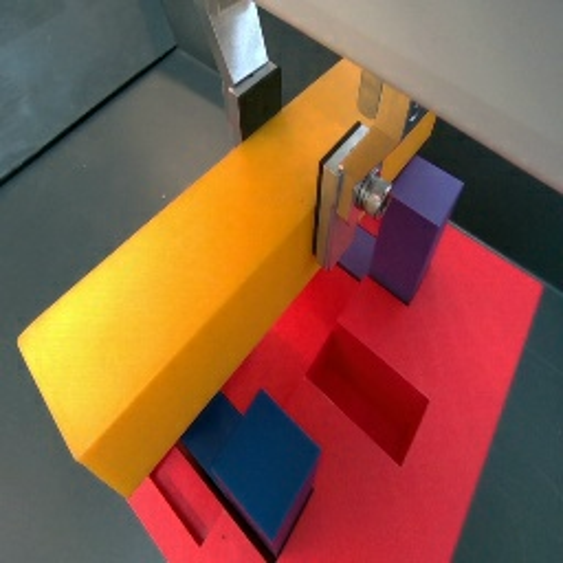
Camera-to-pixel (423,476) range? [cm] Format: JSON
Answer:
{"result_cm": 17.3}
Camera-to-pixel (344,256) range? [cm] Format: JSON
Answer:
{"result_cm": 24.8}
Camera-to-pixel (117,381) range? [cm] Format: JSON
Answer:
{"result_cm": 8.9}
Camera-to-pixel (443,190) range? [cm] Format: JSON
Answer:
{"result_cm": 18.2}
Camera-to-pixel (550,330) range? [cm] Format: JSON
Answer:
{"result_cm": 26.5}
